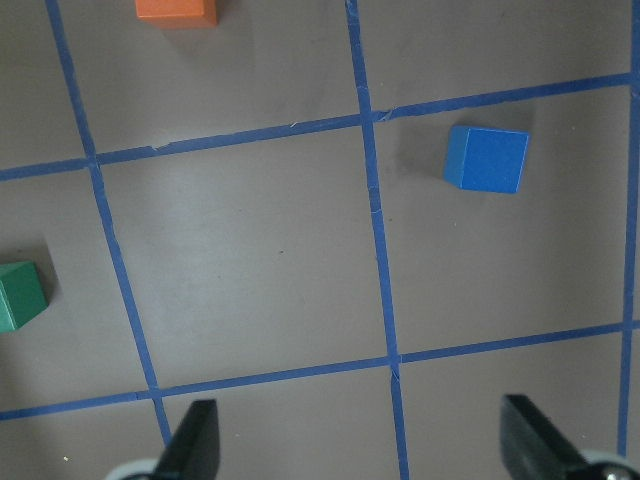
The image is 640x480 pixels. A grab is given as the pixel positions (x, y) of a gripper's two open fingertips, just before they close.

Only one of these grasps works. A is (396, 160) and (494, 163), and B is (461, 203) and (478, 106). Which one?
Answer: B

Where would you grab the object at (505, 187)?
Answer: [[434, 147], [525, 167]]

